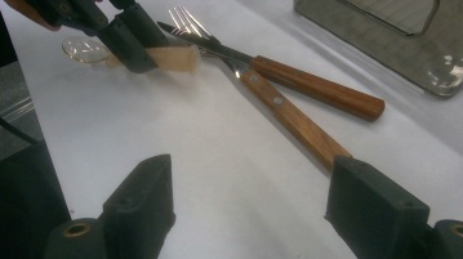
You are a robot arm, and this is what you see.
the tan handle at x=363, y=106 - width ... 1.5 cm
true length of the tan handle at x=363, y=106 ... 9.6 cm
